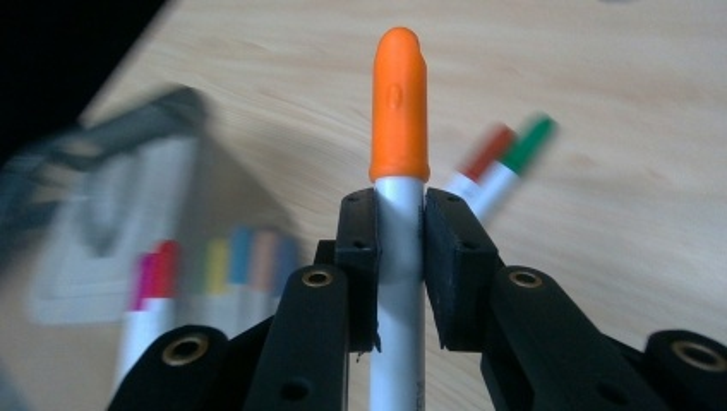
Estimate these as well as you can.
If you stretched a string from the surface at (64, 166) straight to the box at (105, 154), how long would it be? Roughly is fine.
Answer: 29 mm
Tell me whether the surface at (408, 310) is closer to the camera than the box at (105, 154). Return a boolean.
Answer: true
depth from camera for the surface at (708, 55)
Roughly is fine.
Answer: 236 mm
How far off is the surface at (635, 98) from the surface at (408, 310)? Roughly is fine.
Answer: 242 mm
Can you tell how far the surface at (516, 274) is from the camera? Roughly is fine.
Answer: 73 mm
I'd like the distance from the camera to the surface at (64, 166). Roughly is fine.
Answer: 246 mm
